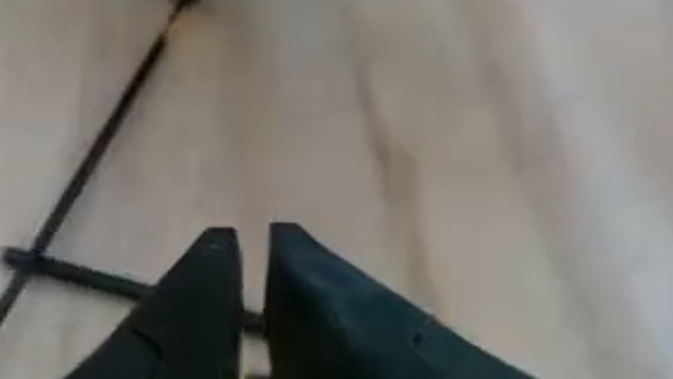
What is the distance between the camera and the point at (x=95, y=365)?
A: 6 centimetres
B: 11 centimetres
C: 4 centimetres
D: 2 centimetres
A
Compute the depth of the point at (x=5, y=103) in camera coordinates.
A: 23 centimetres
B: 44 centimetres
A
Can you tell how far the point at (x=100, y=10) is from the camera?
A: 26 centimetres
B: 45 centimetres
C: 138 centimetres
D: 79 centimetres
A
How far is the point at (x=404, y=209) from where the picture was taken?
A: 14 centimetres
B: 7 centimetres
C: 25 centimetres
C
Estimate depth: the point at (x=567, y=212).
A: 14 centimetres
B: 26 centimetres
B
